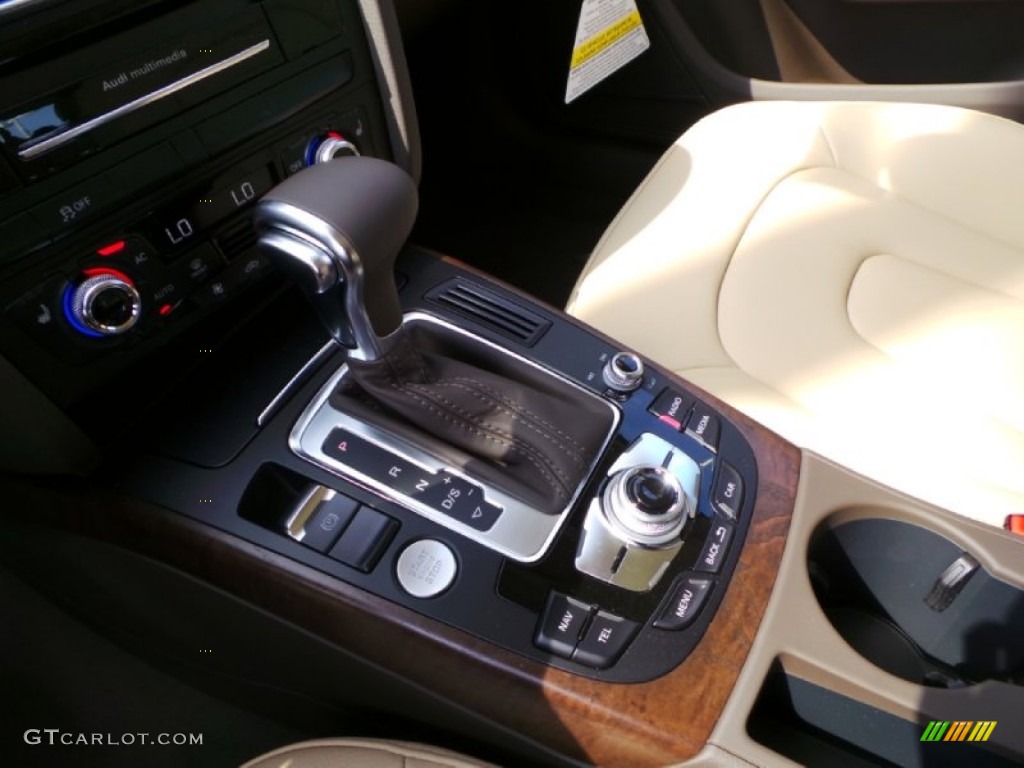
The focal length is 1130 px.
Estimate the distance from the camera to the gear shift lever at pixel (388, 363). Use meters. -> I'd say 0.546 m.
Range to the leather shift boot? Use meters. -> Close to 0.557 m.
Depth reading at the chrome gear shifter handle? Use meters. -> That's 0.468 m.
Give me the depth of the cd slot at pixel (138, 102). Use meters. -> Somewhere near 0.497 m.
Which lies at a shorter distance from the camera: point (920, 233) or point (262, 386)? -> Point (262, 386) is closer to the camera.
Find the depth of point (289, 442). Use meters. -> I'd say 0.554 m.
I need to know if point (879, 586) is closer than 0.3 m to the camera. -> no
